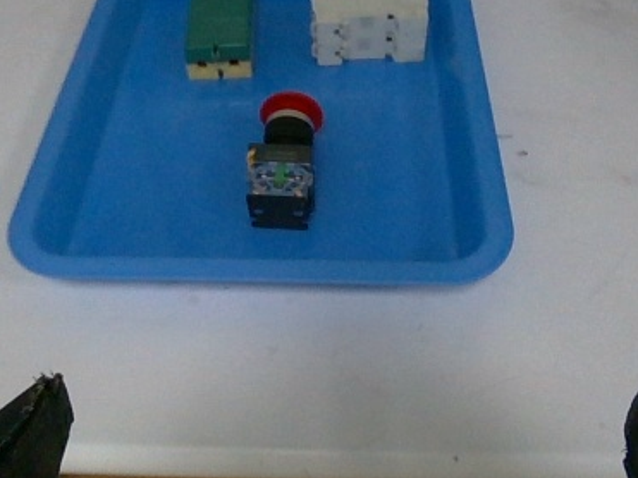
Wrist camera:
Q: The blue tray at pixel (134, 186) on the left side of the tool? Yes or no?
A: yes
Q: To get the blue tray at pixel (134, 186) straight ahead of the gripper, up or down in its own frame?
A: down
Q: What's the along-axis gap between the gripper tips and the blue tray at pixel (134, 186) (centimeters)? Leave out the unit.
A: 30.8
